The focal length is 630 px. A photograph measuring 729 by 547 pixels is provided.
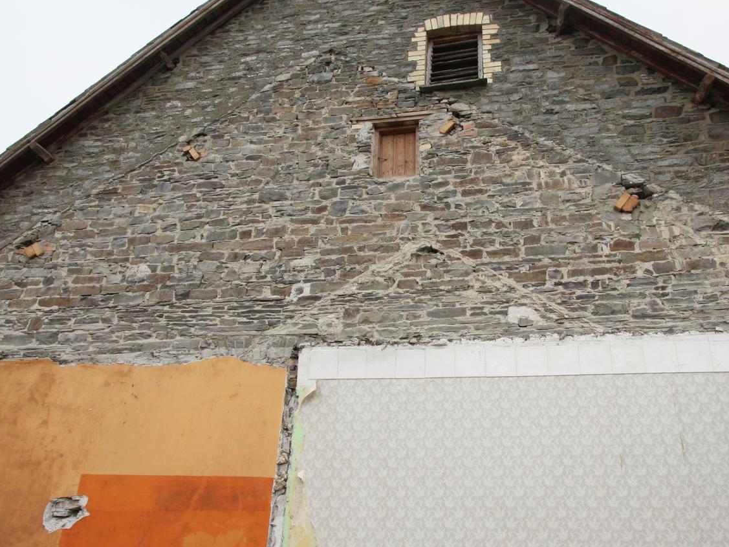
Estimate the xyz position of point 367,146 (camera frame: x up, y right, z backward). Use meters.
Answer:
(1.49, 0.04, -7.43)

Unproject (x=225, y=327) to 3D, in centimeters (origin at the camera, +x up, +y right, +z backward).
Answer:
(-56, -145, -679)

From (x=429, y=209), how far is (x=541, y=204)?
1.20m

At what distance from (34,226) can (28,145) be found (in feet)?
3.42

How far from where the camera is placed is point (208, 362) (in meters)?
6.64

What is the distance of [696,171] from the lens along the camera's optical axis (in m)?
6.29

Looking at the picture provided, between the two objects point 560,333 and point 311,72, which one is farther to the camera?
point 311,72

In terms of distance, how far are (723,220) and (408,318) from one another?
3.24 m

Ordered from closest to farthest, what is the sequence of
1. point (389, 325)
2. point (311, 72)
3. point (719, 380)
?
1. point (719, 380)
2. point (389, 325)
3. point (311, 72)

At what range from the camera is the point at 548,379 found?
18.8 feet

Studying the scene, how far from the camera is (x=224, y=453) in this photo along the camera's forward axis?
6208mm

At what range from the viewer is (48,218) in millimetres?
8049

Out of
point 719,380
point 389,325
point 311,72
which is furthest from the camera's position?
point 311,72

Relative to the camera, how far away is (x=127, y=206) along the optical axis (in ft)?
25.8

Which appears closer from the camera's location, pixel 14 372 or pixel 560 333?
pixel 560 333

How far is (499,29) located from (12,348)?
6.80 meters

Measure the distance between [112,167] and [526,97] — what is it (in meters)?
5.16

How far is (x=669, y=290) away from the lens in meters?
5.85

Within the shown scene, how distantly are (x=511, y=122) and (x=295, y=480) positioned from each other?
4.46 metres

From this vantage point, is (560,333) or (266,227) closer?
(560,333)

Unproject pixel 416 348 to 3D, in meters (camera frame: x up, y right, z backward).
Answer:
(-0.73, 0.52, -6.18)

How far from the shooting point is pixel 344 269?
22.2 ft

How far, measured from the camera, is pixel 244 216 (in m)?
7.38
